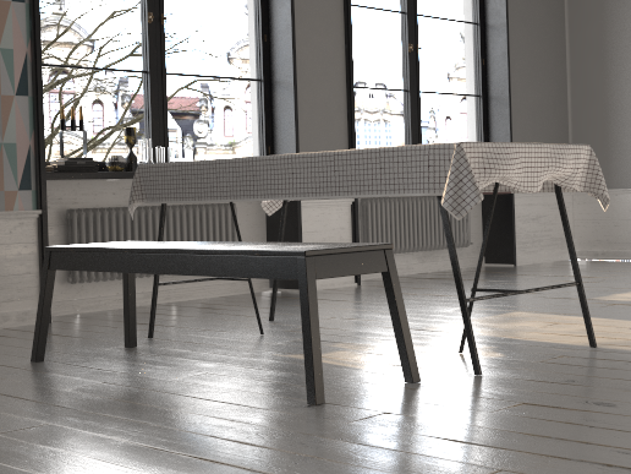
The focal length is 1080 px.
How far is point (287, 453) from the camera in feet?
8.71

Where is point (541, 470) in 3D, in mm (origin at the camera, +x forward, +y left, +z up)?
(2359, -496, -514)

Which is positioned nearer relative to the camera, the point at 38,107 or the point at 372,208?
the point at 38,107

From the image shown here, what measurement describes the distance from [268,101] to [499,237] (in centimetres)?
254

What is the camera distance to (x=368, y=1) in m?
51.4

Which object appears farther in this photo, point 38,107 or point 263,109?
point 263,109

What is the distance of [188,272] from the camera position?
3.73 meters

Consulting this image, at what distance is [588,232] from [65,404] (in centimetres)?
649

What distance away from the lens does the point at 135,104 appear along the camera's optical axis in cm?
4279

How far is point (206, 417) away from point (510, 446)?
0.96m

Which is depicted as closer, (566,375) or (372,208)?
(566,375)

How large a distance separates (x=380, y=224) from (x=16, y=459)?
17.6ft

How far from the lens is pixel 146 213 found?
21.6 ft

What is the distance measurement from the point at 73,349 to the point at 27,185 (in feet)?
4.56

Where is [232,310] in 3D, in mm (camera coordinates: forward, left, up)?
(6118, 452, -406)

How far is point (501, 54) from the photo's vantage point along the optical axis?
8613 millimetres

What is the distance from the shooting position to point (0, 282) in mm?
5743

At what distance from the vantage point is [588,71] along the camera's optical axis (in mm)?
9058

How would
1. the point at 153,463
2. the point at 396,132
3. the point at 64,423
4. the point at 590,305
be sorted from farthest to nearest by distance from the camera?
1. the point at 396,132
2. the point at 590,305
3. the point at 64,423
4. the point at 153,463

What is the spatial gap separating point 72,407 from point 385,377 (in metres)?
1.00

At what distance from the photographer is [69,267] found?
429 cm

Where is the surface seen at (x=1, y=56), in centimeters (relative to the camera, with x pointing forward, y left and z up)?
(574, 160, 93)

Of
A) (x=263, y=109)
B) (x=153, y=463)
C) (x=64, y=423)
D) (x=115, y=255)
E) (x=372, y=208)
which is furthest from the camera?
(x=372, y=208)
